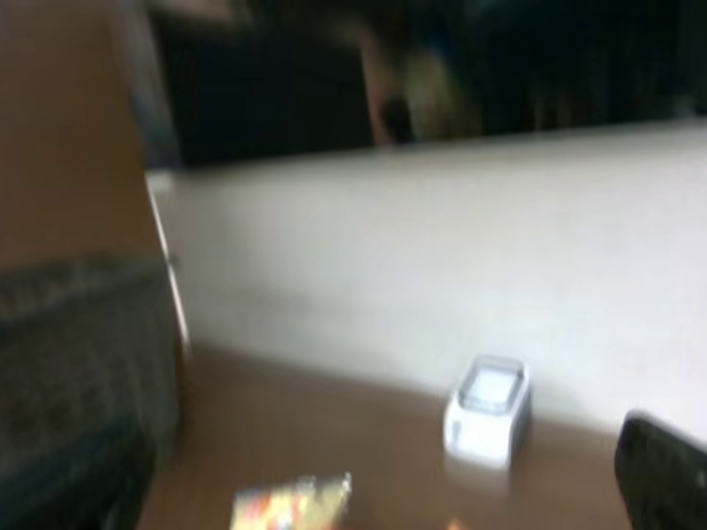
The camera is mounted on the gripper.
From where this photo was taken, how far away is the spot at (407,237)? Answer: About 74.9 centimetres
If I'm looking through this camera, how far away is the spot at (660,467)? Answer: About 7.7 centimetres
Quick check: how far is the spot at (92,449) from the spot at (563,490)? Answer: About 58.5 centimetres
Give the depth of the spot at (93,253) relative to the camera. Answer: About 90.1 centimetres
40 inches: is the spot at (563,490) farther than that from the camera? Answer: No
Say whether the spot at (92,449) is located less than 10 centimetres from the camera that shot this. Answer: Yes
